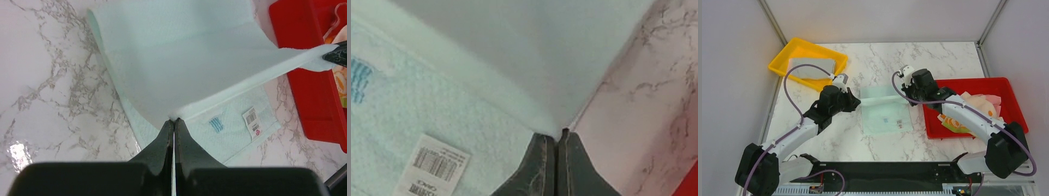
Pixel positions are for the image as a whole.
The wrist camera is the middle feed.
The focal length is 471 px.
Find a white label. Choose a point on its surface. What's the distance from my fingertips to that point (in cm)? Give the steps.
Where the fingertips would meet: at (557, 143), depth ~ 14.9 cm
White label: at (430, 172), depth ~ 27.0 cm
Ahead = object depth - fingertip depth = 27.0 - 14.9 = 12.1 cm
Right of the fingertips ~ -7.5 cm
Down from the fingertips ~ 3.4 cm
Straight-line distance = sqrt(ahead**2 + right**2 + down**2) = sqrt(12.1**2 + (-7.5)**2 + 3.4**2) = 14.6 cm
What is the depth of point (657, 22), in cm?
26.9
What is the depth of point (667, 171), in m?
0.276
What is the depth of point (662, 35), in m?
0.270
